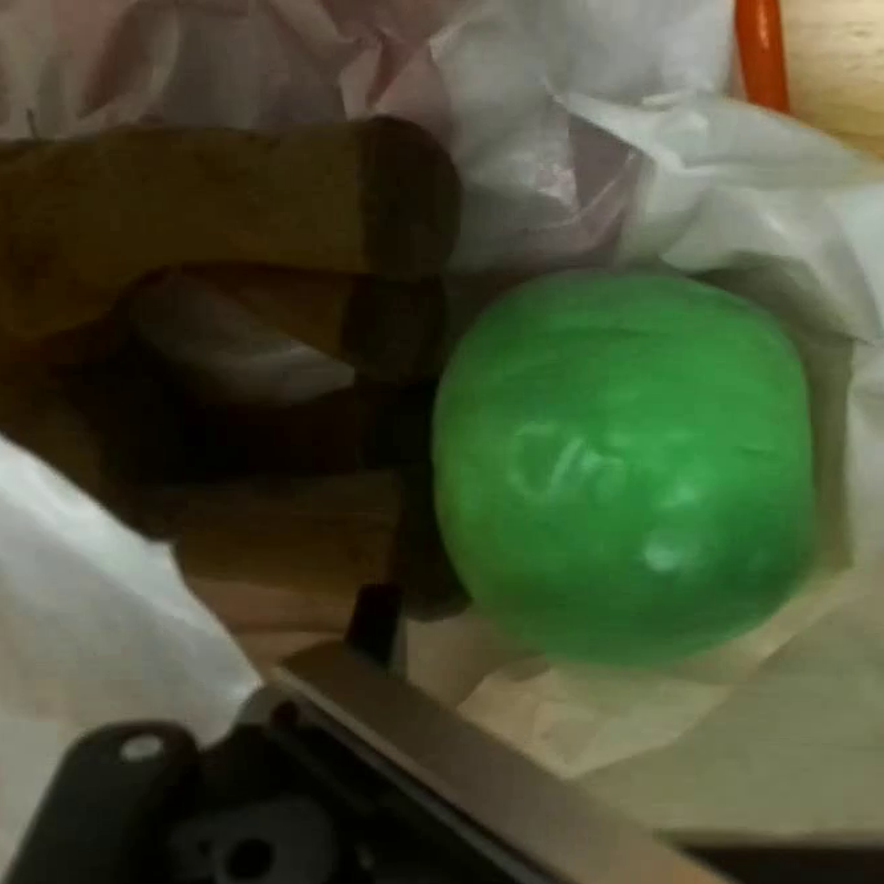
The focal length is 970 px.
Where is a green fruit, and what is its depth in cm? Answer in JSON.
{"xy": [620, 409], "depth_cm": 16.4}
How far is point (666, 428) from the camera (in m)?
0.163
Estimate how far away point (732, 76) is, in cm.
16.7
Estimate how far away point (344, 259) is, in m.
0.178
